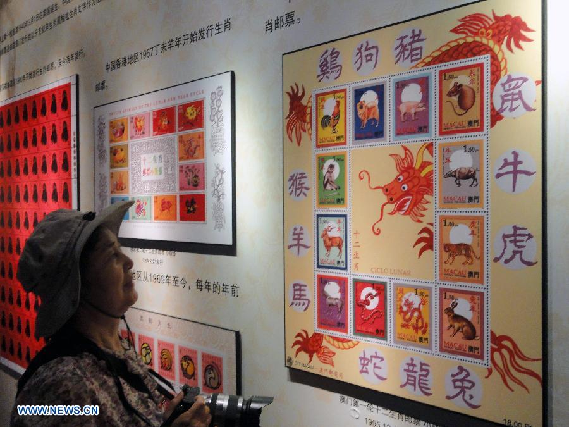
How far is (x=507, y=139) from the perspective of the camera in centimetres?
116

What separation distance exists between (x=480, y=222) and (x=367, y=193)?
1.12 ft

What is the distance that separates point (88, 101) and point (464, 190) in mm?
2187

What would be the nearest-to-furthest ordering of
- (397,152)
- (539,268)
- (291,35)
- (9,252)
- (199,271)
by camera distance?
(539,268)
(397,152)
(291,35)
(199,271)
(9,252)

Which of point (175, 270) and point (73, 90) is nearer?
point (175, 270)

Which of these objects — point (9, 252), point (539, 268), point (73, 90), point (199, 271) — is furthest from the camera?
point (9, 252)

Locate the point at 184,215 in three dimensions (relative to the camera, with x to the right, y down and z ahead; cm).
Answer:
(-43, 1, 208)

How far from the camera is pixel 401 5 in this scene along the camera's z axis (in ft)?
4.46

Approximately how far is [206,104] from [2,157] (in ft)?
7.84

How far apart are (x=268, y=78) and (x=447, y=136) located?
2.43ft

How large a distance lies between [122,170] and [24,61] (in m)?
1.57

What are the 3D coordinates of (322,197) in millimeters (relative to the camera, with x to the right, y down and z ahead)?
(123, -53, 1547)

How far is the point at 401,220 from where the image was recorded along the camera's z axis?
135cm

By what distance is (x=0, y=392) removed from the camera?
11.6 ft

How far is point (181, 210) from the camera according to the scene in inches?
82.3

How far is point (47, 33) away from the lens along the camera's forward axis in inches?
119

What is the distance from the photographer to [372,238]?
1420 millimetres

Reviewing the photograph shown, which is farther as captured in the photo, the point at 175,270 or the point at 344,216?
the point at 175,270

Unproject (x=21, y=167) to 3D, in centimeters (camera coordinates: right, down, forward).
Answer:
(-181, -32, 331)

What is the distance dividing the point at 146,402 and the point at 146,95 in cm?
147

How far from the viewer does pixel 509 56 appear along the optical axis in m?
1.15

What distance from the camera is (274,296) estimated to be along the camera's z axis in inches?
68.7
